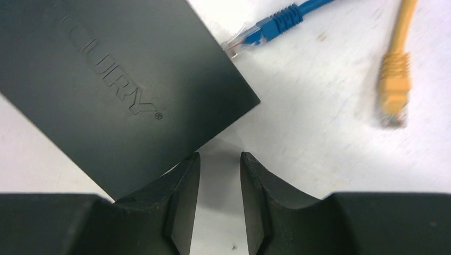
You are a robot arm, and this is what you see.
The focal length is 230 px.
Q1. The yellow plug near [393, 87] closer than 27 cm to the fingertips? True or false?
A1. true

